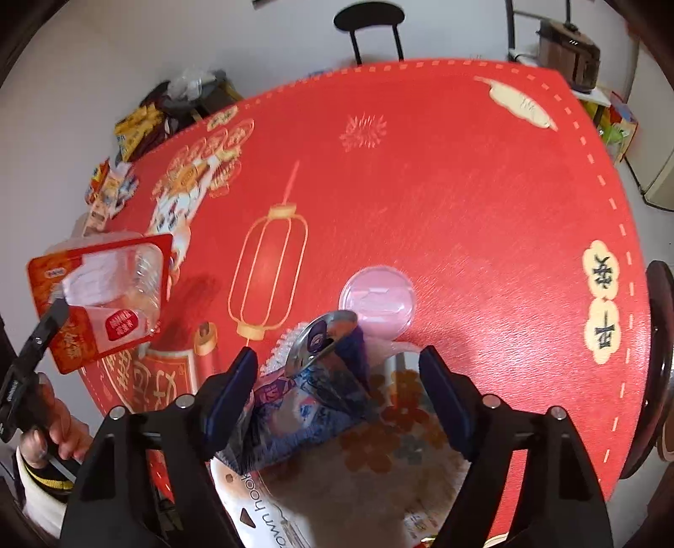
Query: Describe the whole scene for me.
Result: A red table with festive printed designs, including a lantern and Chinese characters, fills most of the view. Dark gripper jaws are at the bottom near a crumpled shiny wrapper and a flower-patterned bag, while a hand at the left holds another dark tool near a red and clear package. A black stool, a cooker-like appliance and a pile of snack-like packages are around the table.
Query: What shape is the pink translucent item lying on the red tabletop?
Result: The pink translucent item is round, like a disc.
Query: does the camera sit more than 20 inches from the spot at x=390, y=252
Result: no
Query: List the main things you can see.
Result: Red table, gripper jaws, crumpled wrapper, flower-patterned bag, pink disc, red and clear package, hand, black stool, cooker-like appliance.
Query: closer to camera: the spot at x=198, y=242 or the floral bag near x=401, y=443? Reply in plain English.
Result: In this photo, of the spot at x=198, y=242 and the floral bag near x=401, y=443, the one closer to the camera is the floral bag near x=401, y=443.
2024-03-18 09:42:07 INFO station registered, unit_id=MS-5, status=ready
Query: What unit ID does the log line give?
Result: The log line gives the unit ID as MS-5.
